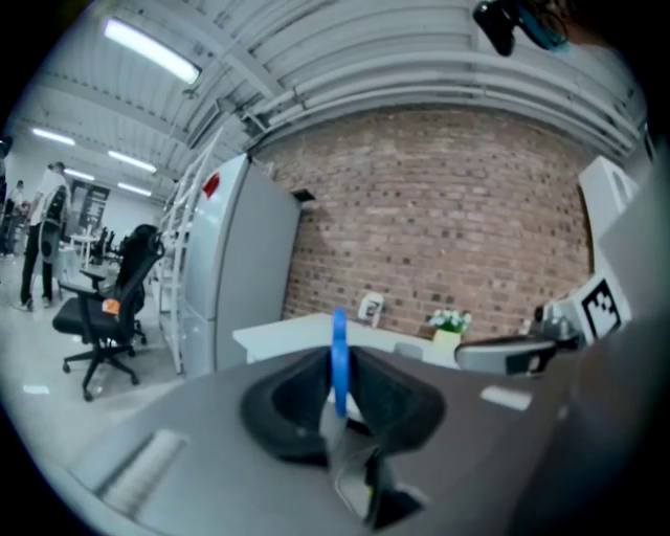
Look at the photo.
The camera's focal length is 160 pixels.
In this photo, does the surface at [395, 201] lie less than 40 cm from the point the shot was taken from? Return a boolean. false
Please tell me the depth of the surface at [452, 246] as seen from the camera. 72.0 cm
Using depth, how far is the surface at [393, 220] from the surface at [395, 201]? 12.4 cm
How far from the surface at [283, 230] is the surface at [360, 244]? 50.5 cm
Is the surface at [360, 244] or the surface at [252, 340] the nearer one? the surface at [252, 340]
